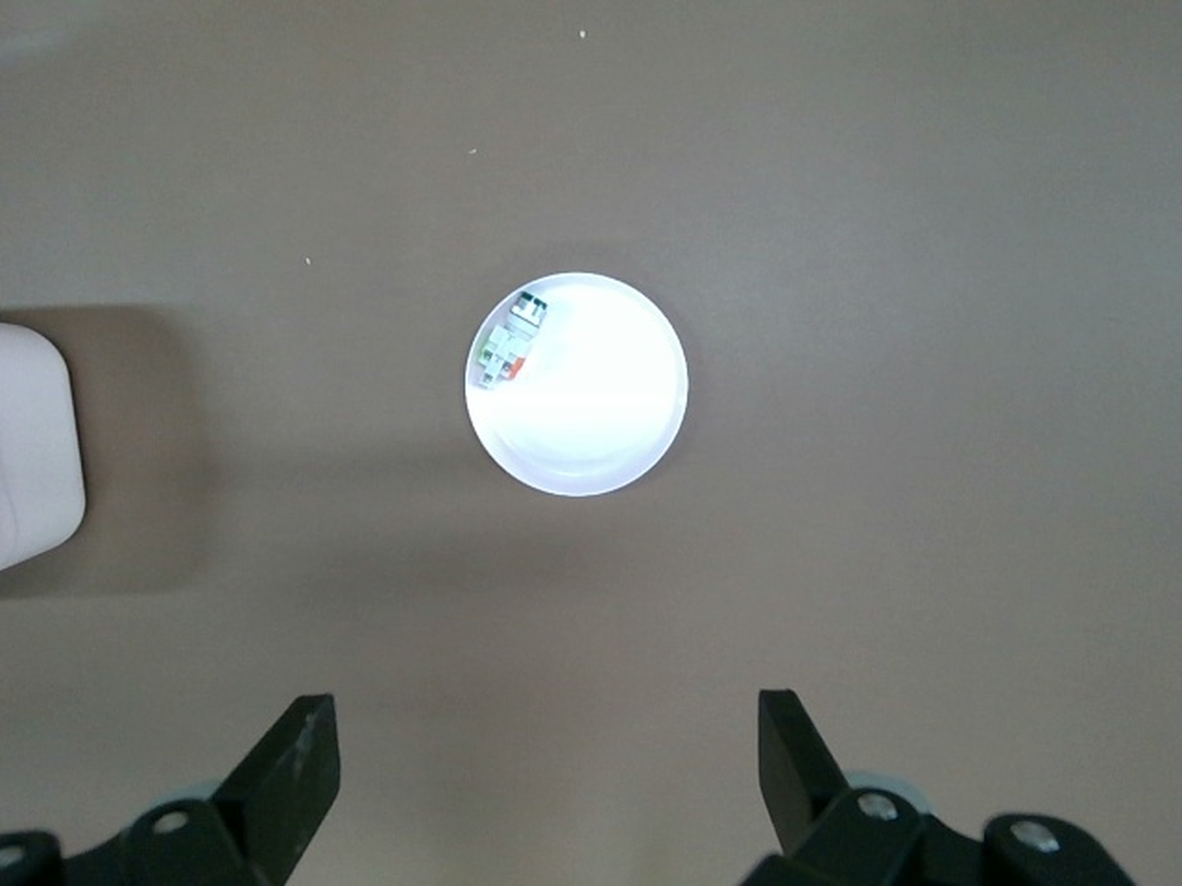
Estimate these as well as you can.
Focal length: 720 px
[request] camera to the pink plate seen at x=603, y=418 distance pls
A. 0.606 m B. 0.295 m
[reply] A. 0.606 m
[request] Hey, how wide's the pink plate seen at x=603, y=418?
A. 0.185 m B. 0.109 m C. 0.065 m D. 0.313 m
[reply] A. 0.185 m
